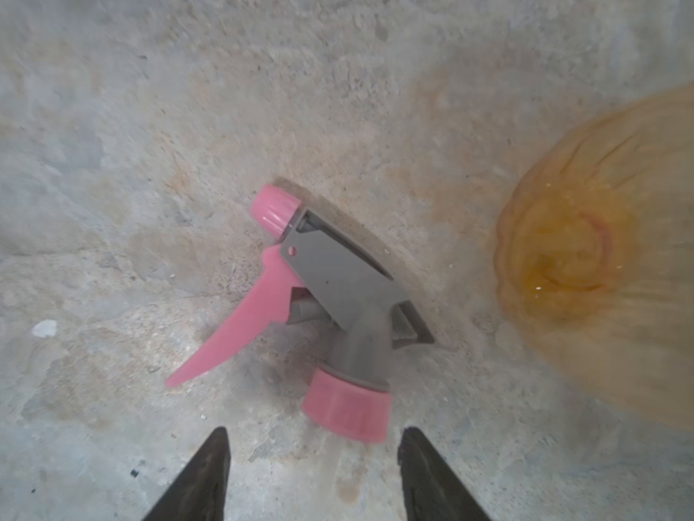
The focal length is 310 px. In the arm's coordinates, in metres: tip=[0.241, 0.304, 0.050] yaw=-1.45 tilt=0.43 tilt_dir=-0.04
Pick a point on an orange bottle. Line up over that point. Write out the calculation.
Orange bottle: pixel (654, 282)
Spot straight below the gripper: (310, 389)
Error right in the picture ~ 0.153 m
Error up in the picture ~ 0.042 m
Picture right, in the arm's axes = (cos(yaw), sin(yaw)) = (cos(-1.45), sin(-1.45)) = (0.121, -0.993)
Picture up, in the arm's axes = (-sin(yaw), cos(yaw)) = (0.993, 0.121)
Move = error right * picture right + error up * picture up = 0.153 * (0.121, -0.993) + 0.042 * (0.993, 0.121) = (0.060, -0.147) m
Target = tip + move = (0.241, 0.304) + (0.060, -0.147) = (0.301, 0.157) m
Length of the move = sqrt(0.060**2 + (-0.147)**2) = 0.159 m
Lined up to begin with (within 0.02 m)? 0.159 >= 0.02, so no
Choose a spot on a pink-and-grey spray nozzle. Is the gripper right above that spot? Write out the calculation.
Pink-and-grey spray nozzle: pixel (332, 300)
Spot straight below the gripper: (310, 389)
Error right in the picture ~ 0.006 m
Error up in the picture ~ 0.038 m
Picture right, in the arm's axes = (cos(yaw), sin(yaw)) = (cos(-1.45), sin(-1.45)) = (0.121, -0.993)
Picture up, in the arm's axes = (-sin(yaw), cos(yaw)) = (0.993, 0.121)
Move = error right * picture right + error up * picture up = 0.006 * (0.121, -0.993) + 0.038 * (0.993, 0.121) = (0.038, -0.001) m
Target = tip + move = (0.241, 0.304) + (0.038, -0.001) = (0.279, 0.303) m
Length of the move = sqrt(0.038**2 + (-0.001)**2) = 0.038 m
Lined up (within 0.02 m)? 0.038 >= 0.02, so no
